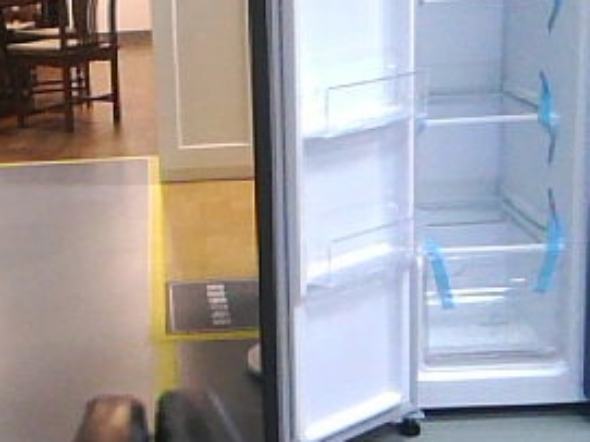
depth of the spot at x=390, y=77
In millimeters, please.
about 1986mm
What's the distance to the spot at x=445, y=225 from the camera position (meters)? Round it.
about 2.65m
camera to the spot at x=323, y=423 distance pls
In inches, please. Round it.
about 80in
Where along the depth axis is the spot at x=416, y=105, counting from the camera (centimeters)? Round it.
about 200cm
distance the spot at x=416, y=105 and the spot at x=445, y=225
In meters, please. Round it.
about 0.70m
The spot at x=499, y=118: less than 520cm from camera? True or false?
true
